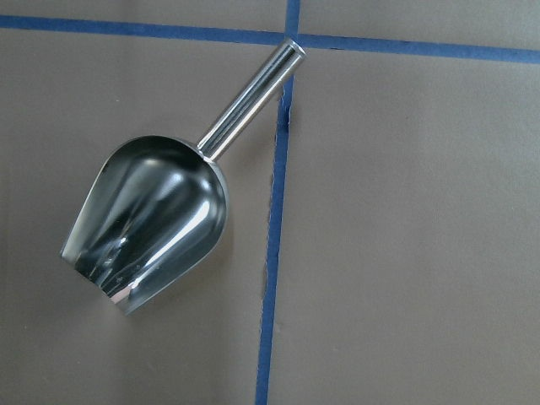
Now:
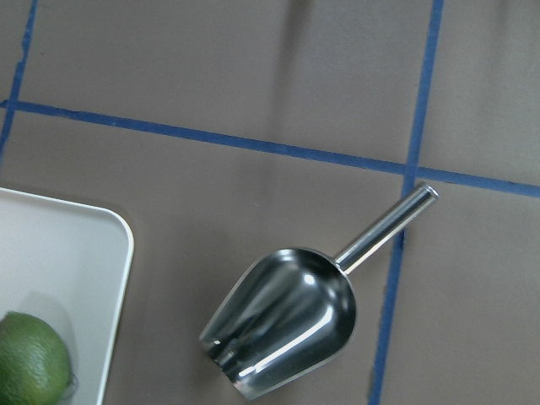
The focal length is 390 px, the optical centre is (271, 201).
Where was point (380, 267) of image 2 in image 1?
[264, 154]
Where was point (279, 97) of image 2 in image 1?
out of view
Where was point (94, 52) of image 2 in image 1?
out of view
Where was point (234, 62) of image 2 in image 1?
out of view
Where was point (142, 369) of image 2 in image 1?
[14, 300]
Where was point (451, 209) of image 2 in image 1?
[339, 80]
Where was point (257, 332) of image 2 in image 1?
[128, 238]
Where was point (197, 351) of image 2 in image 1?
[70, 272]
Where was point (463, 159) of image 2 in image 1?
[348, 20]
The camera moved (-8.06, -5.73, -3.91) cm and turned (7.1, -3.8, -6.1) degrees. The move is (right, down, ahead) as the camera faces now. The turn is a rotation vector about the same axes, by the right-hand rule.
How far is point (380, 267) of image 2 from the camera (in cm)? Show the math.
Match in image 1: (264, 154)
Lens distortion: small
Without the rotation = (264, 154) rotated by (-7.1, 3.8, 6.1) degrees = (292, 203)
Disparity in x = 292 - 380 = -88 px
Pixels from centre = 292 - 271 = 21 px
Depth = (focal length × move right - pixels from centre × move ahead) / disparity = (390 × (-8.06) - 21 × (-3.91)) / (-88) = (-3143.4 - (-82.11)) / (-88) = -3061.29 / (-88) = 34.8 cm
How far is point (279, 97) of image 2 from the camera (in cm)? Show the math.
Match in image 1: out of view, so can't triangulate
Depth ≈ 37.6 cm
